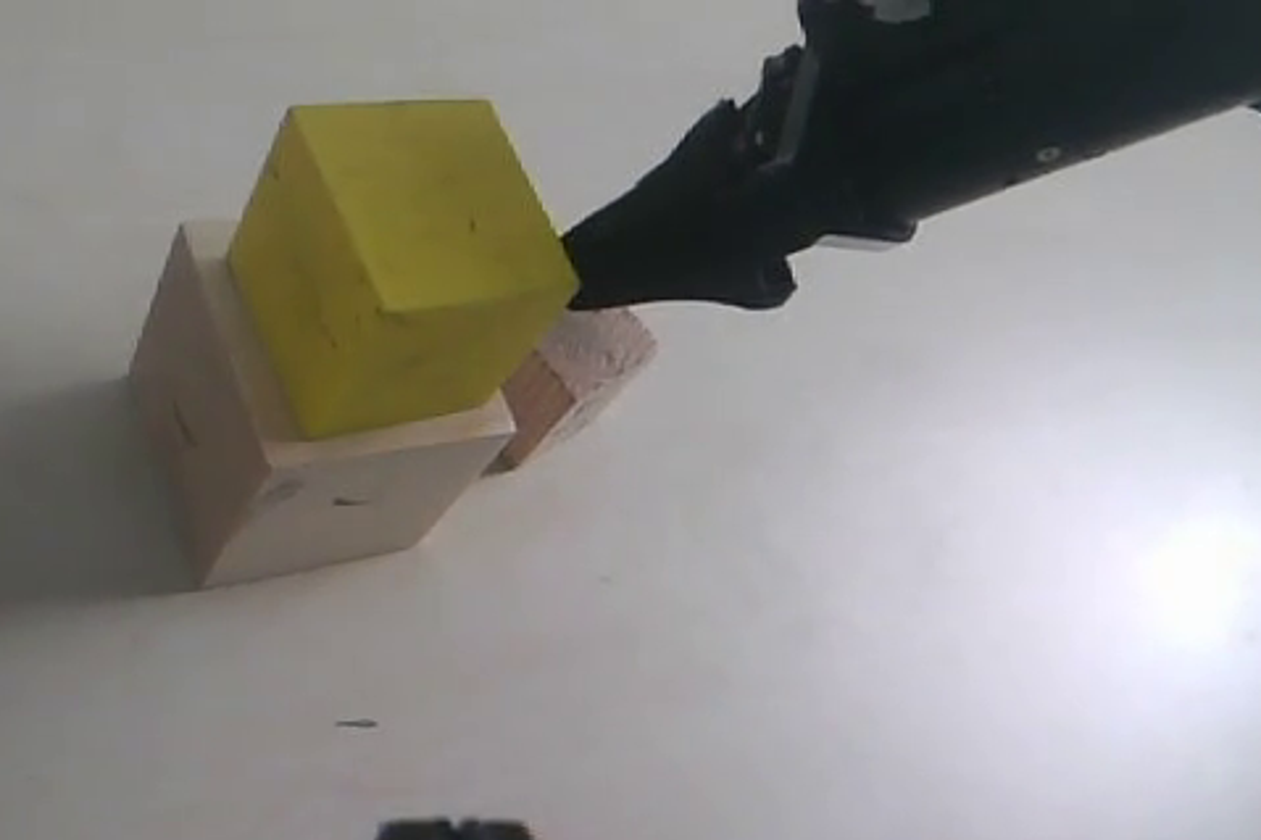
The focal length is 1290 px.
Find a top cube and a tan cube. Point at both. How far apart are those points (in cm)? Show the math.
Top cube: pixel (401, 269), depth ≈ 29.9 cm
Tan cube: pixel (280, 501), depth ≈ 35.8 cm
Offset in the image plane ≈ 6.2 cm
Depth offset = 35.8 − 29.9 = 5.9 cm
Straight-line distance = √(offset in the image plane² + depth offset²) = √(6.2² + 5.9²) = 8.6 cm
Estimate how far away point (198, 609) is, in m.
0.399
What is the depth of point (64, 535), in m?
0.392
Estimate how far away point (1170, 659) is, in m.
0.573
